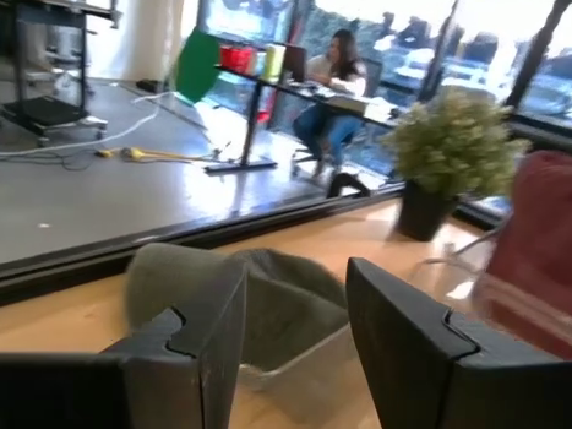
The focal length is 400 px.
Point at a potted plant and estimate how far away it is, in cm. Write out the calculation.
Pixel: (455, 151)
Edges: (414, 107), (469, 197)
Apparent size = √((469 − 414)² + (197 − 107)²) = 105 px
Real size ≈ 14.7 cm
Distance = focal length × real size ÷ apparent size = 400 × 14.7 ÷ 105 = 56.0 cm
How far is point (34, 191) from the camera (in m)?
2.295
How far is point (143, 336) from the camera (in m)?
0.064
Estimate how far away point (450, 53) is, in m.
3.250
